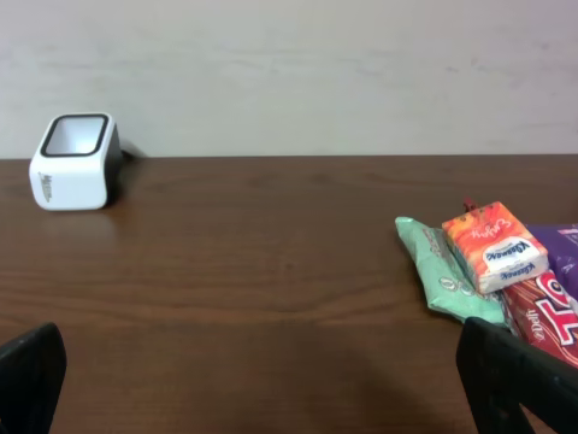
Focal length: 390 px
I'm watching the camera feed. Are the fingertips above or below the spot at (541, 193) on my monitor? Below.
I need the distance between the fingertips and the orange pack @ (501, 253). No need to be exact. 0.29m.
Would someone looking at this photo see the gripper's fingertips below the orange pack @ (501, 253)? Yes.
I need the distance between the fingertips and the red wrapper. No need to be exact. 0.28m.
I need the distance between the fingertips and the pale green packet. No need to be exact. 0.27m.
